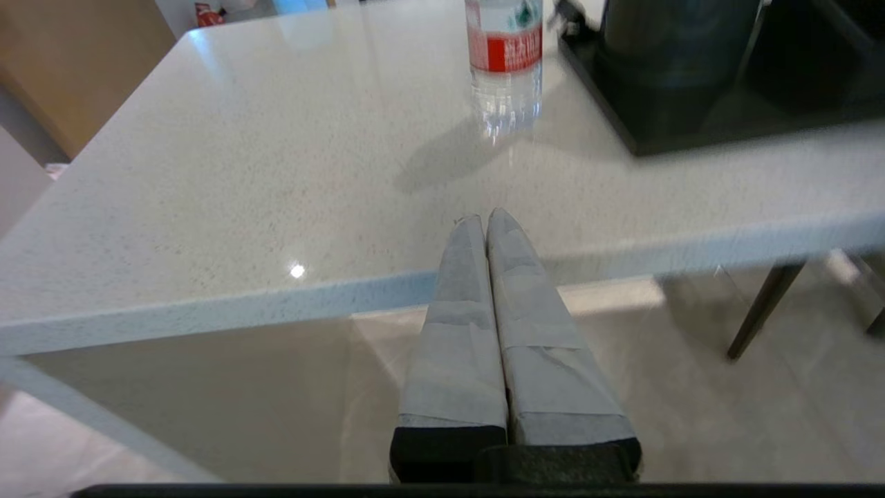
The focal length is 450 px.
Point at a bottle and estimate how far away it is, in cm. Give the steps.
Location: (514, 90)
Edges: (471, 70), (541, 70)
Size in the image = 541 - 471 = 70 px
True size ≈ 6.1 cm
Depth = focal length * true size / size in the image = 450 * 6.1 / 70 = 39.2 cm
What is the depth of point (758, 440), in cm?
102.8
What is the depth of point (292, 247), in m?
0.358
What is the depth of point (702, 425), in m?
1.064
